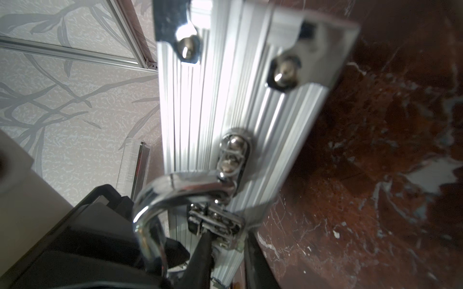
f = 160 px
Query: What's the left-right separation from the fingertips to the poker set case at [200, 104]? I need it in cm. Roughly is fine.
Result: 1 cm to the left.
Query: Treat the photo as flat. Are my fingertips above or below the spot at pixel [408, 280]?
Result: Above.
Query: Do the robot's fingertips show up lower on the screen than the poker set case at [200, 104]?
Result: Yes.
